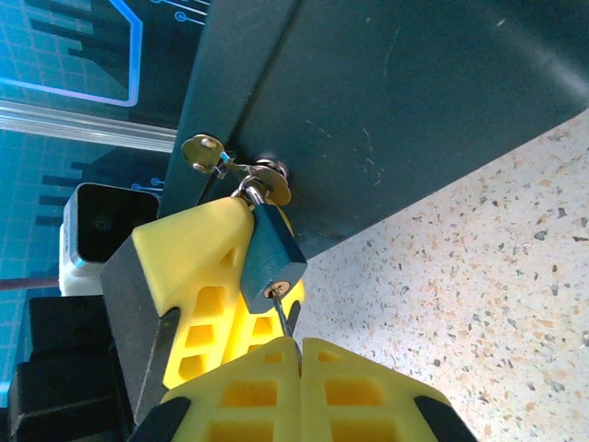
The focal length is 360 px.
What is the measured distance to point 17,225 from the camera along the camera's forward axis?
2.200 feet

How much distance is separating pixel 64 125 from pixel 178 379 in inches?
32.32

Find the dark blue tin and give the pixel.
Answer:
(414, 110)

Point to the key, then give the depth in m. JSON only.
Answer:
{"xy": [284, 323], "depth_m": 0.110}

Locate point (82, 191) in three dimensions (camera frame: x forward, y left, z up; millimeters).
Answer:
(168, 101, 16)

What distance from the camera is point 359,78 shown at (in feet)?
0.269

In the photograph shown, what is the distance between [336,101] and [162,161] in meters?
0.813

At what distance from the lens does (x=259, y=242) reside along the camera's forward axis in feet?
0.349

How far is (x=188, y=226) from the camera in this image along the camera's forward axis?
111 mm

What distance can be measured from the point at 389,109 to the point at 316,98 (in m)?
0.018

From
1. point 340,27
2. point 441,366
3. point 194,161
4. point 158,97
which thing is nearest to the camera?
point 340,27

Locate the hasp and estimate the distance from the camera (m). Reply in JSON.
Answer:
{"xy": [268, 178], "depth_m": 0.118}

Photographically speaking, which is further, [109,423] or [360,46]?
[109,423]

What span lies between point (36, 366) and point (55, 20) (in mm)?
632

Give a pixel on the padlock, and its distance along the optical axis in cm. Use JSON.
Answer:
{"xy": [269, 250], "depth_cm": 10.3}

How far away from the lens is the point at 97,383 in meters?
0.125

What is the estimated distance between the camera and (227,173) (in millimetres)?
123

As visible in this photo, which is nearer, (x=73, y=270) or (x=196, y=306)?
(x=196, y=306)

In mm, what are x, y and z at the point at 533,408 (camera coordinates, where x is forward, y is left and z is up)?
(119, -80, -62)

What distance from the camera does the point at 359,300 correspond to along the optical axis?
21.5 centimetres

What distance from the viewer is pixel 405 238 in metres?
0.183
